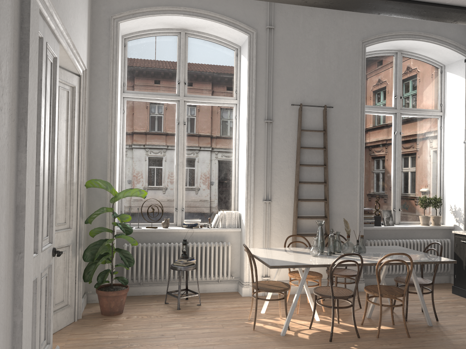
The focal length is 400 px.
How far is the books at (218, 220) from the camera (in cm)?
603.9
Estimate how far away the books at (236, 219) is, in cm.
609.9
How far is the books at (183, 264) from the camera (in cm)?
536.8
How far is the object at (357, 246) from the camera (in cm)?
493.6
